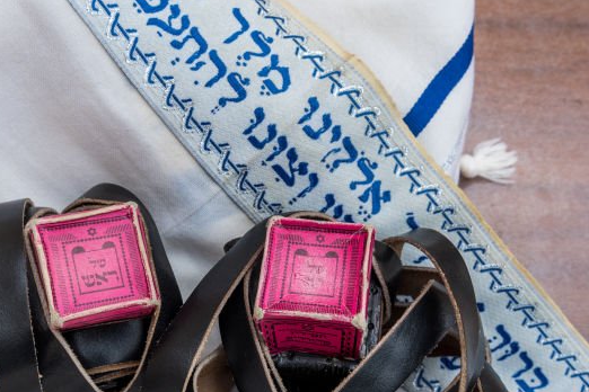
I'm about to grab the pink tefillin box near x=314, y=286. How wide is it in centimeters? 4.8 cm
